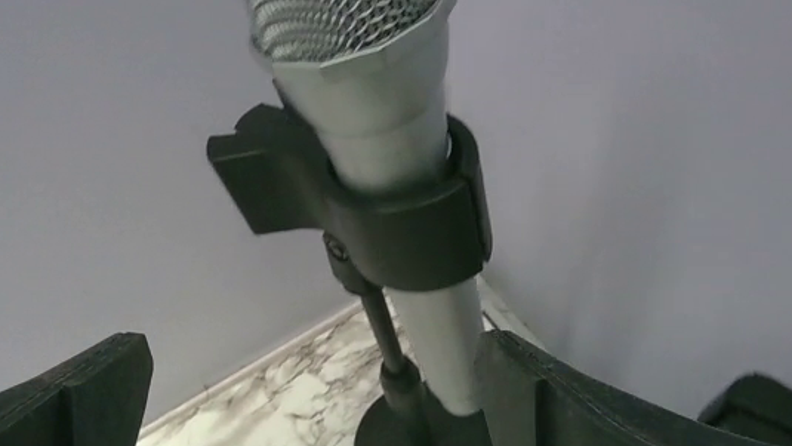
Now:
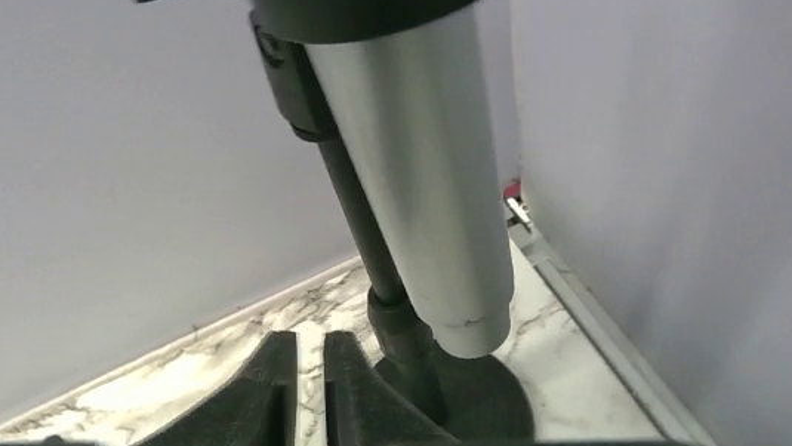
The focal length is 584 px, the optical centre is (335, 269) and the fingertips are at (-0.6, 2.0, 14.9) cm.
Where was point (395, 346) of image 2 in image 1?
[402, 401]
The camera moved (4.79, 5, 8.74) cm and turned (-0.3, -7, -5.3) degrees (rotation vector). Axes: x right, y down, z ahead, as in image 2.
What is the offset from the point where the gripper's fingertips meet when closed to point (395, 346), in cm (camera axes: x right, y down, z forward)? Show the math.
Match in image 1: (402, 401)
Lens distortion: small
Corrected for the turn = (402, 401) rotated by (0.3, 7, 5.3) degrees = (463, 410)
Parallax in x = 463 - 395 = 68 px
Pixels from centre = 463 - 335 = 128 px
Depth = (focal length × move right - pixels from centre × move ahead) / parallax = (584 × 4.79 - 128 × 8.74) / 68 = (2797.36 - 1118.72) / 68 = 1678.64 / 68 = 24.7 cm
Right of the camera = (x - centre x) × depth / focal length = (395 - 335) × 24.7 / 584 = 2.5 cm
Down from the camera = (y - centre y) × depth / focal length = (346 - 269) × 24.7 / 584 = 3.3 cm
From the fingertips = (right, down, depth) - fingertips = (2.5, 3.3, 24.7) - (-0.6, 2.0, 14.9) = (3.1, 1.3, 9.8) cm
Would closing now pinch that exact spot? no
